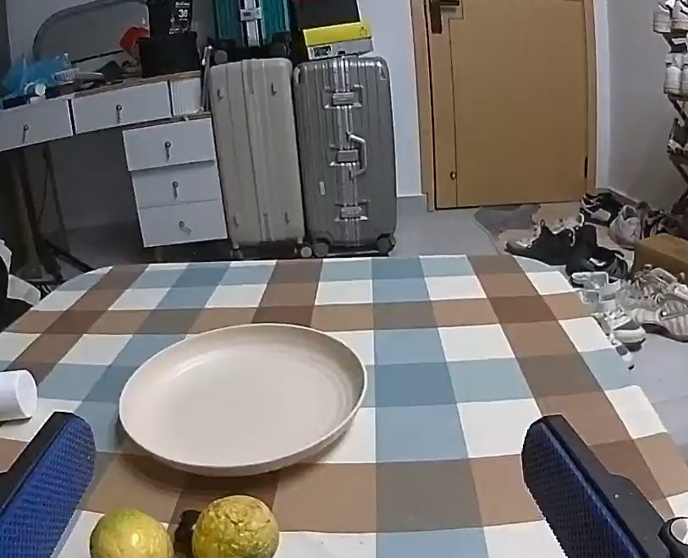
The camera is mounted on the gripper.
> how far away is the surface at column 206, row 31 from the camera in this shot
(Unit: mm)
I'd estimate 1979 mm.
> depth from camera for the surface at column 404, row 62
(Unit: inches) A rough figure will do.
Close to 91 in.
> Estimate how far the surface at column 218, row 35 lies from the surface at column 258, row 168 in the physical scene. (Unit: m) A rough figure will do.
It's about 0.56 m.
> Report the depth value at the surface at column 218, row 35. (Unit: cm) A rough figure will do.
Roughly 183 cm.
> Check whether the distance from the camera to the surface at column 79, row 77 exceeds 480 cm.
no
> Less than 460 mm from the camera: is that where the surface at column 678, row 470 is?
yes
